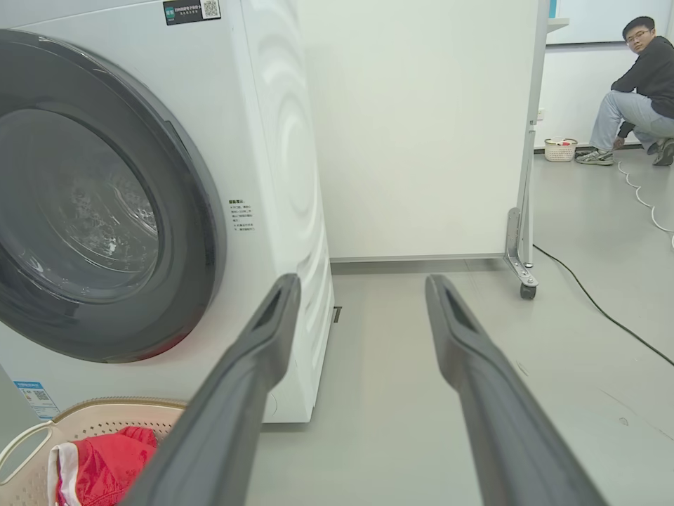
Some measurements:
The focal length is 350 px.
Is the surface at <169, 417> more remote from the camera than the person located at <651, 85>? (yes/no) No.
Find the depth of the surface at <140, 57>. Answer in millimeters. Approximately 389 millimeters.
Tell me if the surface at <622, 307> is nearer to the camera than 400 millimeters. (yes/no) No.
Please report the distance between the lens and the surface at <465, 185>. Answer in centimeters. Approximately 99.1 centimeters.
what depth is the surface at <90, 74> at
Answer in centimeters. Approximately 38.3 centimeters.
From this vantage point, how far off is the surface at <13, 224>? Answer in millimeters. Approximately 528 millimeters.
